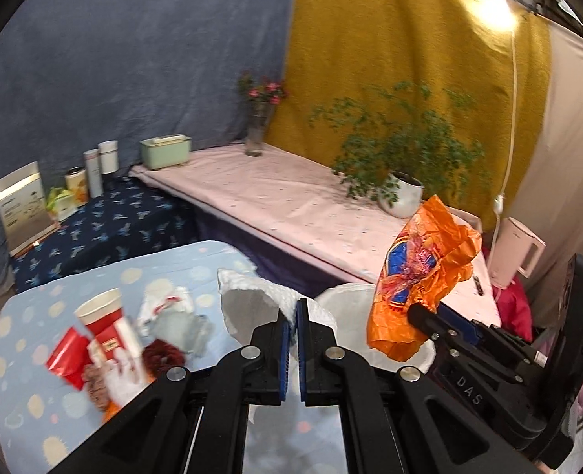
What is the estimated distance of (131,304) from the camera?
374mm

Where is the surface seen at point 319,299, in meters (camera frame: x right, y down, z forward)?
(0.055, 0.121, 0.459)

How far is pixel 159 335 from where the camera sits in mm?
315

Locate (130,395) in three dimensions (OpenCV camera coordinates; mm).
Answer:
(-201, 195, 200)

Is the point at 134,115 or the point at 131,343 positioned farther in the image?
the point at 134,115

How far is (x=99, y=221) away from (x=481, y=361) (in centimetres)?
91.6

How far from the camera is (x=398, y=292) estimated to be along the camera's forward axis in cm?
18.5

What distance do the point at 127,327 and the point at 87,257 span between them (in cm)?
38.9

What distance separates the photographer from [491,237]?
0.790 m

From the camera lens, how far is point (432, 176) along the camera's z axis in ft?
2.101

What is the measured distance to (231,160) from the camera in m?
1.067

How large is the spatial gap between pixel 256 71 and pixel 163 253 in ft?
3.344

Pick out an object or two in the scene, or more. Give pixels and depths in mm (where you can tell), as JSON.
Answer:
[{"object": "pink kettle", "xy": [516, 254]}, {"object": "white paper towel", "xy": [253, 305], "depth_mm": 125}, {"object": "potted plant", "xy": [402, 183], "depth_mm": 744}, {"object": "red carton", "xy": [66, 356]}, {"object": "green box", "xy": [167, 150], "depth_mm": 816}, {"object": "light blue dotted cloth", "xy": [29, 399]}]

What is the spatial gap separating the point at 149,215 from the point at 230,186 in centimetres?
29.8

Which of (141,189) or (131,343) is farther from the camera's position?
(141,189)

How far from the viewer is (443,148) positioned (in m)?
0.746

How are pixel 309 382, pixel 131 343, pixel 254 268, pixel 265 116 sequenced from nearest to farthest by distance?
pixel 309 382
pixel 131 343
pixel 254 268
pixel 265 116

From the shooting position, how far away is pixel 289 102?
3.606ft
